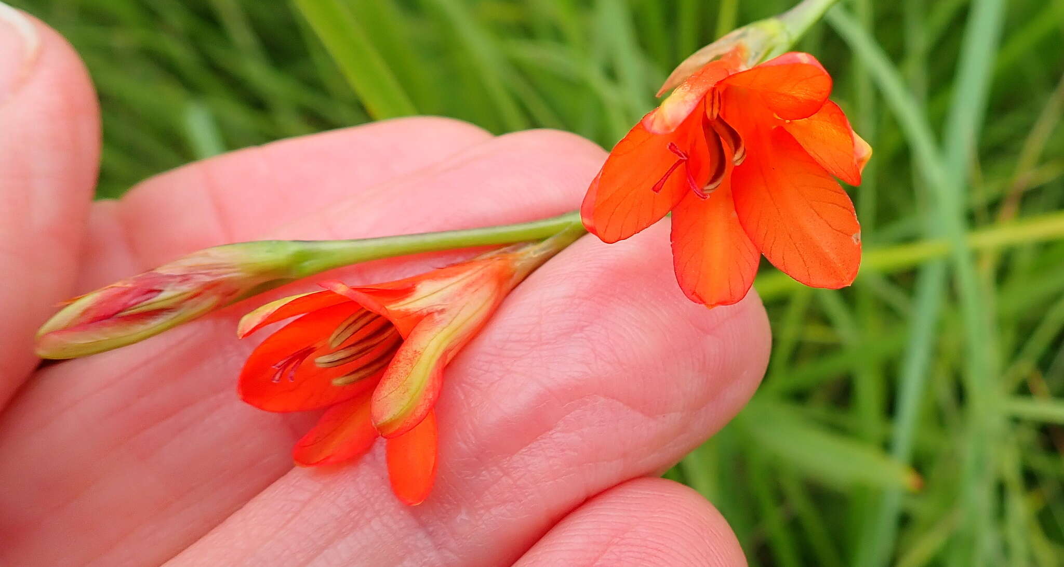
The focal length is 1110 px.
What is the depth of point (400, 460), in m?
0.10
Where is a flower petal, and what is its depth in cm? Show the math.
Location: (798, 215)
Opposite edges: (756, 153), (845, 285)
Apparent size = sqrt((845 - 756)^2 + (285 - 153)^2) = 159 px
True size: about 1.4 cm
Distance from the camera = focal length * true size / apparent size = 1110 * 1.4 / 159 = 9.8 cm
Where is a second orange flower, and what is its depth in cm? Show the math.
Location: (741, 177)
Opposite edges: (585, 197), (866, 161)
Apparent size = sqrt((866 - 585)^2 + (197 - 161)^2) = 283 px
True size: about 2.5 cm
Distance from the camera = focal length * true size / apparent size = 1110 * 2.5 / 283 = 9.8 cm
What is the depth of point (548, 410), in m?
0.11
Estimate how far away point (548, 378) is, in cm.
11.4
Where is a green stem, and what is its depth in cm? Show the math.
Location: (424, 244)
Opposite edges: (294, 261), (581, 224)
Apparent size = sqrt((581 - 294)^2 + (261 - 224)^2) = 289 px
True size: about 3.0 cm
Distance from the camera = focal length * true size / apparent size = 1110 * 3.0 / 289 = 11.5 cm
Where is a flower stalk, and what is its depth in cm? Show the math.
Location: (240, 280)
Opposite edges: (40, 327), (577, 216)
Apparent size = sqrt((577 - 40)^2 + (327 - 216)^2) = 548 px
True size: about 5.4 cm
Distance from the camera = focal length * true size / apparent size = 1110 * 5.4 / 548 = 10.9 cm
